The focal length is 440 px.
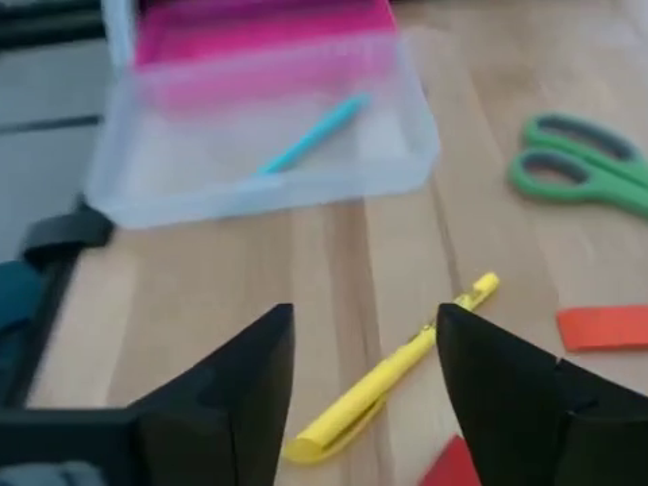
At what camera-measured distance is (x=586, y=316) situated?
211 mm

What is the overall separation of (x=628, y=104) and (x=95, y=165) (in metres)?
0.366

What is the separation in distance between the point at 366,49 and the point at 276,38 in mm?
89

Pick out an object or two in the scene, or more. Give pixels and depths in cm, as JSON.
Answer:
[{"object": "yellow highlighter", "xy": [389, 365], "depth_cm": 20.5}, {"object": "teal pen", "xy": [311, 135], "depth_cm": 31.4}]

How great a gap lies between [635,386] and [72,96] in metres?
2.238

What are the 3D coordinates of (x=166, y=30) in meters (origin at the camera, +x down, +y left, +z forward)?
(-0.189, 0.140, 0.388)

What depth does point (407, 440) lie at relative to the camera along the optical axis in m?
0.192

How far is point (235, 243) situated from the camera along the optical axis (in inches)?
10.62

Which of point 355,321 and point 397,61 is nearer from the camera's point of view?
point 355,321

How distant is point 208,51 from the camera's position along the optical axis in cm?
36.9

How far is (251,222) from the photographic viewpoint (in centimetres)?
27.9

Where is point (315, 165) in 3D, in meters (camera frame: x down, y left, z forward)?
(-0.053, 0.006, 0.301)

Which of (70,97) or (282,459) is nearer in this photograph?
(282,459)

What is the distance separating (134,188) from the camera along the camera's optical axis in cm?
30.5

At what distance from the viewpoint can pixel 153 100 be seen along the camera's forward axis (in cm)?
34.3

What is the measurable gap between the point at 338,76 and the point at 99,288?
23.2 cm

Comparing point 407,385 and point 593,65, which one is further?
point 593,65

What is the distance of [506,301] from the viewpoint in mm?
227
